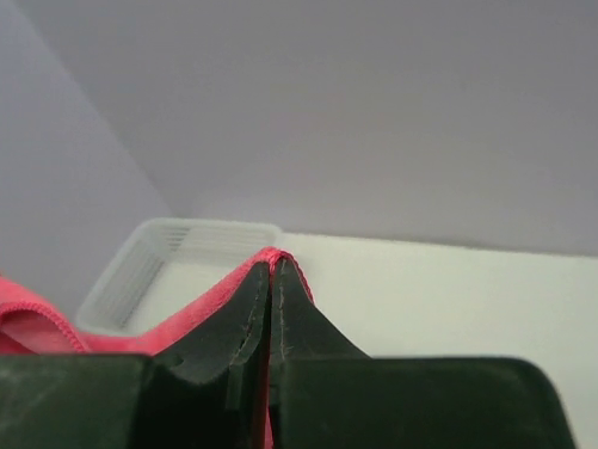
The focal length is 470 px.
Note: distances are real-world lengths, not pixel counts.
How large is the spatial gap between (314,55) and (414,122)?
0.532 feet

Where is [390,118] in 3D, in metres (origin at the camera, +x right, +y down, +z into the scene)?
(0.127, -0.146, 0.651)

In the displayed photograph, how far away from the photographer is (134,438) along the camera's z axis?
31 mm

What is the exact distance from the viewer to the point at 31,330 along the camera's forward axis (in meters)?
0.246

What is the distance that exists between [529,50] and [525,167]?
17.4 centimetres

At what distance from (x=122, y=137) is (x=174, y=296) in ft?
1.077

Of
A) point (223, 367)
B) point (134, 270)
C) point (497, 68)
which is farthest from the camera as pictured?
point (134, 270)

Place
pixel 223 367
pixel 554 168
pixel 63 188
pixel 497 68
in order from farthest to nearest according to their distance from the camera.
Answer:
pixel 63 188 → pixel 554 168 → pixel 497 68 → pixel 223 367

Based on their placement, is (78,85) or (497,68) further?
(78,85)

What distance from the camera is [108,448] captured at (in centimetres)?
3.0

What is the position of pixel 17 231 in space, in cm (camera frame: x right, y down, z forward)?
(-45.3, 1.1, 74.6)

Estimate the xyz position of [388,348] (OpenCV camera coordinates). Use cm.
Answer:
(13.5, 18.6, 72.0)

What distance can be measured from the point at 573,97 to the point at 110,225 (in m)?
0.789

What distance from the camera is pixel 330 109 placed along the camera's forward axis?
0.675m

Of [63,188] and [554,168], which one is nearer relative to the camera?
[554,168]

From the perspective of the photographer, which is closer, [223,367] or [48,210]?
[223,367]

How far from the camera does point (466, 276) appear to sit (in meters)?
0.760

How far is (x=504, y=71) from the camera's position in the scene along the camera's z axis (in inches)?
21.27

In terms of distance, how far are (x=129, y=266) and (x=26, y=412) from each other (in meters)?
0.947

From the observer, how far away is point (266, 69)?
26.01 inches

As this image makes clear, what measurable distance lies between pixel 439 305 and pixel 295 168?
321 millimetres

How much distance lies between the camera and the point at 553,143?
0.591 meters

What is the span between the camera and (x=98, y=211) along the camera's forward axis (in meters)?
0.882
